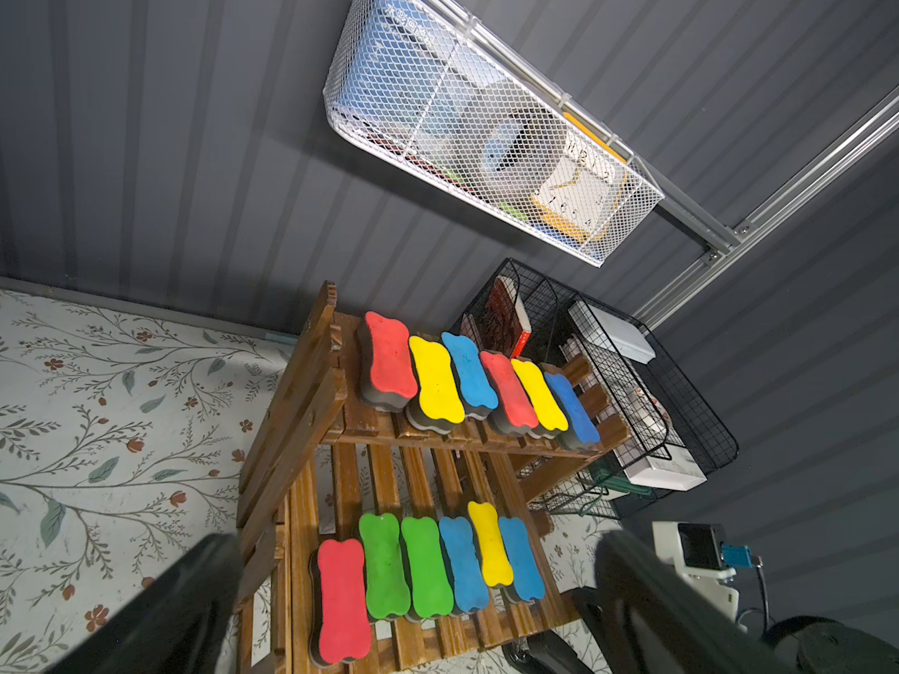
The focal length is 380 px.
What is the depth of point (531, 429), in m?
0.307
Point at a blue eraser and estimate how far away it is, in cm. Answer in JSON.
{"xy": [454, 527], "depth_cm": 34.6}
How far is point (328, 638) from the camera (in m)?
0.245
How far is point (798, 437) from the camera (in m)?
0.603
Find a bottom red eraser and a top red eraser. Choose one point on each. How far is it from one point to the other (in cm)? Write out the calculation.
Bottom red eraser: at (346, 628), depth ≈ 25.3 cm
Top red eraser: at (391, 363), depth ≈ 25.9 cm
Gap in the image plane ≈ 16.8 cm
Depth gap = 25.9 − 25.3 = 0.6 cm
Straight-line distance = √(gap in the image plane² + depth gap²) = √(16.8² + 0.6²) = 16.8 cm
